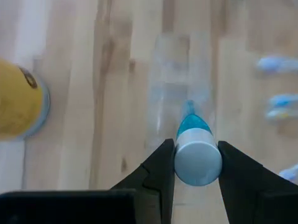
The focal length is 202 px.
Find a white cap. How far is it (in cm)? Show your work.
Pixel: (195, 149)
Opposite edges: (198, 128), (198, 185)
Size in pixels = 185 - 128 = 57 px
True size: about 2.8 cm
Depth = focal length * true size / size in pixels = 202 * 2.8 / 57 = 9.9 cm
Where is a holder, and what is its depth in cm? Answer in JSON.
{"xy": [178, 81], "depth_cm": 30.5}
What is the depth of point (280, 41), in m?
0.317
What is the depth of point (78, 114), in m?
0.299
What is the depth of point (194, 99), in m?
0.301
